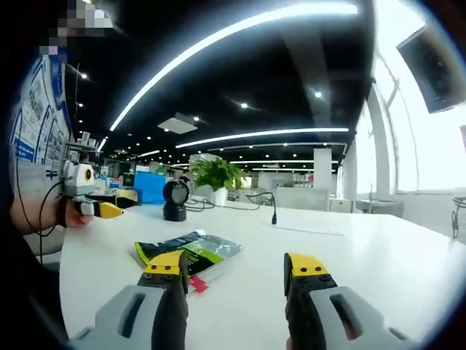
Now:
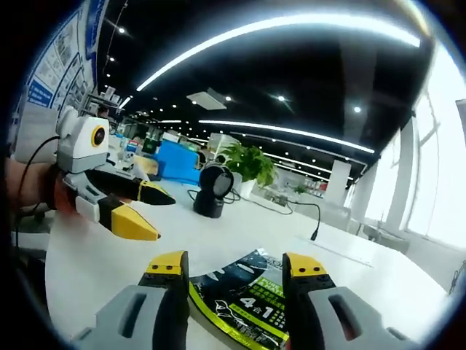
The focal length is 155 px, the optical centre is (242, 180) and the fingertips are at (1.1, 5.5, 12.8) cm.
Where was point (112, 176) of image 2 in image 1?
[100, 198]
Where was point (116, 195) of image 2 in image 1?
[102, 201]
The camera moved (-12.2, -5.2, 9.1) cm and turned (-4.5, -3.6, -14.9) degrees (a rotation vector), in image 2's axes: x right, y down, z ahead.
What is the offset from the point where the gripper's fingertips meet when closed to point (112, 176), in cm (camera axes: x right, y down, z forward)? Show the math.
Match in image 1: (100, 198)
Lens distortion: too large to triangulate
Depth by eye ≈ 15.3 cm
Right of the camera ≈ -17.4 cm
Down from the camera ≈ -0.6 cm
From the fingertips = (right, down, depth) − fingertips = (-17.4, -0.6, 15.3) − (1.1, 5.5, 12.8) = (-18.5, -6.1, 2.5) cm
Between the fingers? no
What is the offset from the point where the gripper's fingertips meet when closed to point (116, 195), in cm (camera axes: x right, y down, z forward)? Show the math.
Match in image 1: (102, 201)
Lens distortion: too large to triangulate
Depth by eye ≈ 15.9 cm
Right of the camera ≈ -17.3 cm
Down from the camera ≈ 2.0 cm
From the fingertips = (right, down, depth) − fingertips = (-17.3, 2.0, 15.9) − (1.1, 5.5, 12.8) = (-18.4, -3.5, 3.1) cm
Between the fingers? no
